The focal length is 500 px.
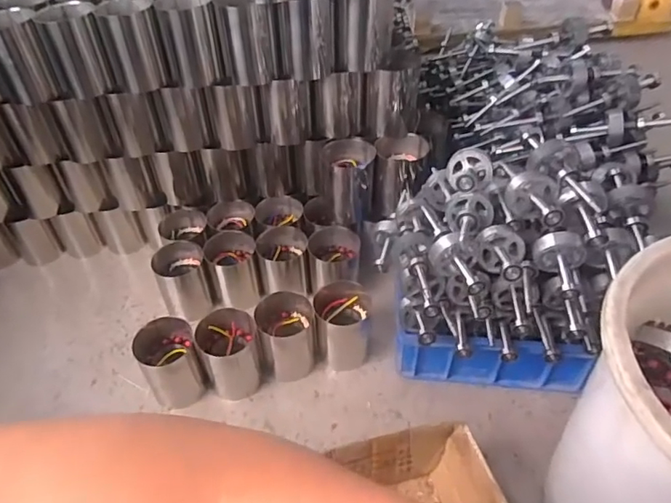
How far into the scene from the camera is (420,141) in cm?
119.7

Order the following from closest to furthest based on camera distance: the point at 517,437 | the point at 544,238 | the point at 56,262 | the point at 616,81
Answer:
the point at 544,238
the point at 517,437
the point at 616,81
the point at 56,262

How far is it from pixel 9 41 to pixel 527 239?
3.476ft

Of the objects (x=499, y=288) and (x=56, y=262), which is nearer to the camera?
(x=499, y=288)

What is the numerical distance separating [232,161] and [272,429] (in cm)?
63.0

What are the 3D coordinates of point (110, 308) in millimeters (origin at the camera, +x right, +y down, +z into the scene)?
(-590, 149, 1273)

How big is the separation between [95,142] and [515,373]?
1060mm

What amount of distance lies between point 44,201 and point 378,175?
33.39 inches

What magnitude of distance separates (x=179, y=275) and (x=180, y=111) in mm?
378

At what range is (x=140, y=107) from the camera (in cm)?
110.3

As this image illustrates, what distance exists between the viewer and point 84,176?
1.21 metres

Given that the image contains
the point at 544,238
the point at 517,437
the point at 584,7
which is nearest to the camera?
the point at 544,238

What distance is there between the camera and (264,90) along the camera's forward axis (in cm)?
109.9

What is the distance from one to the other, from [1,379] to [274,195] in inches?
30.72

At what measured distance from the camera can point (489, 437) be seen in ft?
3.29

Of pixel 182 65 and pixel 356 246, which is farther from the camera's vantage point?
pixel 356 246

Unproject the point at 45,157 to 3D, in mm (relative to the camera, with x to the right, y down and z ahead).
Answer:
(-691, -224, 1145)

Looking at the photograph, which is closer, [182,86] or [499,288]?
[499,288]

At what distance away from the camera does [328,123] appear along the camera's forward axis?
3.881 ft

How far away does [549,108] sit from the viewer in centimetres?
116.8

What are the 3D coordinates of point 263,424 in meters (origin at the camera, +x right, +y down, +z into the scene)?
(-0.144, 0.344, 0.996)

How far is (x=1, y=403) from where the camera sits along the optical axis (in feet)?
3.43

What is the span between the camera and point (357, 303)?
1097mm
